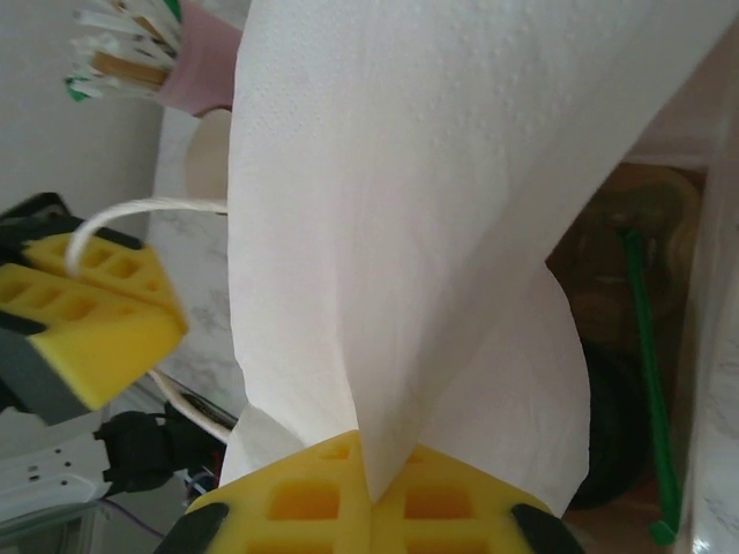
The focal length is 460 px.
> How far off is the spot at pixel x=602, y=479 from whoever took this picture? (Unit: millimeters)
213 millimeters
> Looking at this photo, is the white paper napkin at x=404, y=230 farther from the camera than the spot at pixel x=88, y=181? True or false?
false
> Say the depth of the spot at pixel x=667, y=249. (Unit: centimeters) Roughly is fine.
29 centimeters
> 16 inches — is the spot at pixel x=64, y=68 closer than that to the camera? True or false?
false
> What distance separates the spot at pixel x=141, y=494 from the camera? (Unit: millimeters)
734 millimeters
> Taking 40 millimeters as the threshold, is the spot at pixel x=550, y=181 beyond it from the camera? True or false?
true
